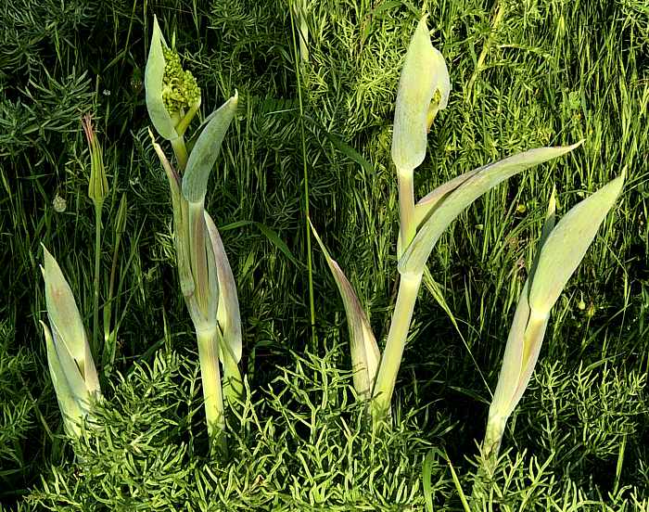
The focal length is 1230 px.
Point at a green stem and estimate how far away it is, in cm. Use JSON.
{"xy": [95, 279], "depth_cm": 97.1}
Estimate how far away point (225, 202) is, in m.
1.183
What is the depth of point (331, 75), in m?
1.234
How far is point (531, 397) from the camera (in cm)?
100.9
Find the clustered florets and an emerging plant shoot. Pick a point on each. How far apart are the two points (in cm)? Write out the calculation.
Clustered florets: pixel (178, 84), depth ≈ 78.1 cm
Emerging plant shoot: pixel (197, 227), depth ≈ 82.2 cm
Difference across the image ≈ 9.0 cm
Depth difference = 82.2 − 78.1 = 4.1 cm
Distance = √(difference across the image² + depth difference²) = √(9.0² + 4.1²) = 9.9 cm
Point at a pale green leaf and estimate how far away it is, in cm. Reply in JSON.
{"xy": [467, 198], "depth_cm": 81.4}
